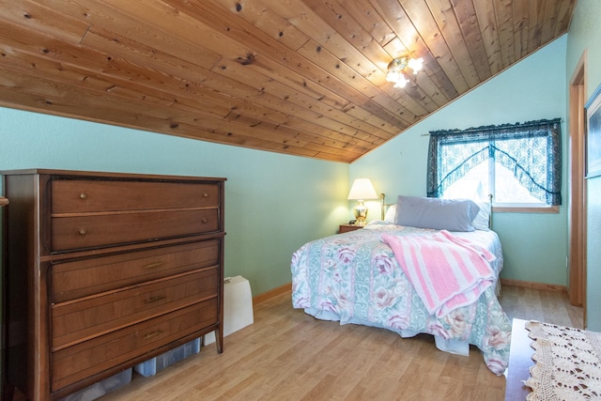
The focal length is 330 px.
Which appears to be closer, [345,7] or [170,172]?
[345,7]

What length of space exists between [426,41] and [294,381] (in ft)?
8.26

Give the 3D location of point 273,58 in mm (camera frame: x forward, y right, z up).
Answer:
(2061, -166, 880)

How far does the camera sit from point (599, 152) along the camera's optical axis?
5.30 feet

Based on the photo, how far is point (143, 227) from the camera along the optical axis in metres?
1.68

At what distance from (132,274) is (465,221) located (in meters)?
3.03

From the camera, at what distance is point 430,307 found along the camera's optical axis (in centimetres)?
215

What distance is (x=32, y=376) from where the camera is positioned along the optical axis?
1.37m

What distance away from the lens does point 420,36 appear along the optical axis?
2428 millimetres

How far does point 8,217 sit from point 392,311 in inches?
88.7

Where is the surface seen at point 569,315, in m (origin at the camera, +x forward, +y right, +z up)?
(2.76, 2.23, -0.95)

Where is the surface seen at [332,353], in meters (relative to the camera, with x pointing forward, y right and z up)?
(2.16, 0.21, -0.99)

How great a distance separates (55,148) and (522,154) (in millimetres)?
4148

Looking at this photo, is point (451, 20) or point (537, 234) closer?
point (451, 20)

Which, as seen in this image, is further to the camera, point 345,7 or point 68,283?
point 345,7

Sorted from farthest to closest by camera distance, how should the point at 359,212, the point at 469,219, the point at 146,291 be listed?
the point at 359,212 > the point at 469,219 > the point at 146,291

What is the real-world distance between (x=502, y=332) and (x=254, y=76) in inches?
85.2

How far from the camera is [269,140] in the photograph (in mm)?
3088

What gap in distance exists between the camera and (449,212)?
3455 mm

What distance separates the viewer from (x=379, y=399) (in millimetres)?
1676

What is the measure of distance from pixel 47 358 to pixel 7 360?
45 centimetres

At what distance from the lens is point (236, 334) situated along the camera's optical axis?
244 cm

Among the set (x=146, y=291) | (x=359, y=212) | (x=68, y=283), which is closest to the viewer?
(x=68, y=283)
